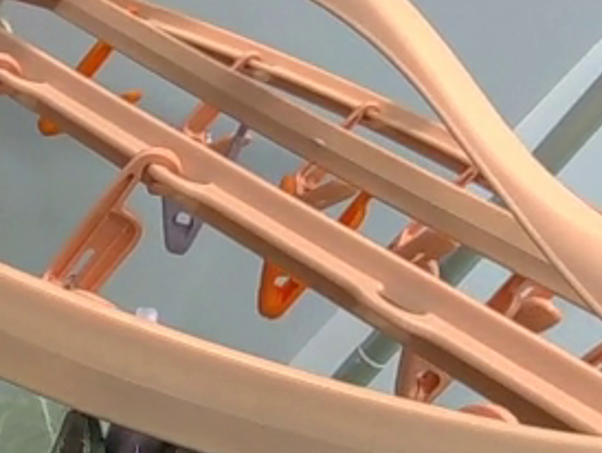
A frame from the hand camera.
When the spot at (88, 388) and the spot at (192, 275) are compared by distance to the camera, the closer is the spot at (88, 388).
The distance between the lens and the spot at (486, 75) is 83 centimeters.
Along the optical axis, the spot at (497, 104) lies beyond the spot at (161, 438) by 77 centimeters.
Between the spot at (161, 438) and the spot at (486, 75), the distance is 76 centimeters.
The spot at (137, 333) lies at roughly 12 centimeters from the camera.
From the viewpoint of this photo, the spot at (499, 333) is 17 centimeters away.
